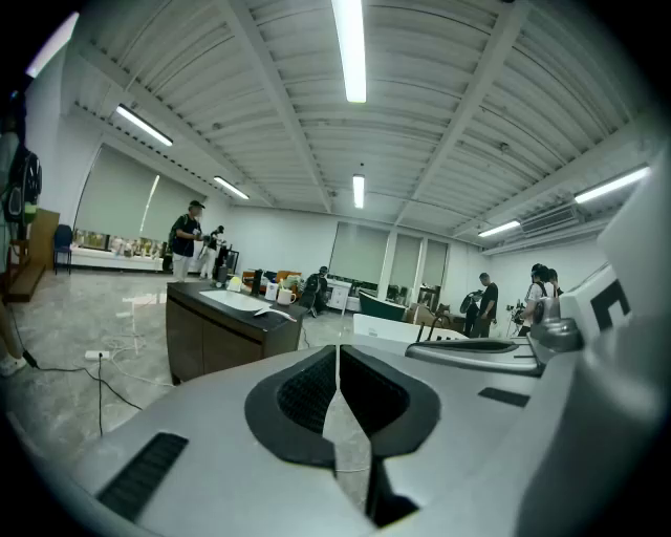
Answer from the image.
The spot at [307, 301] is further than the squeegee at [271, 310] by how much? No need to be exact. 2.5 m
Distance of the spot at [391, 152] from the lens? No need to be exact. 2.0 m
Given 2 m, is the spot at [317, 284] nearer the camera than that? No
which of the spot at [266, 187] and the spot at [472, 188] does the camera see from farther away The spot at [266, 187]
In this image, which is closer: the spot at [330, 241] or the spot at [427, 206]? The spot at [427, 206]
